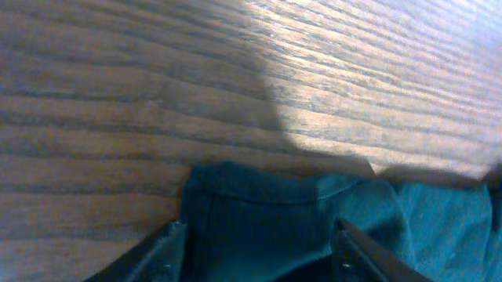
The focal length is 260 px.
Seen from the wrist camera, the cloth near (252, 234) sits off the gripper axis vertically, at 11 mm down.
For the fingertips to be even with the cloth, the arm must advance 9 mm.
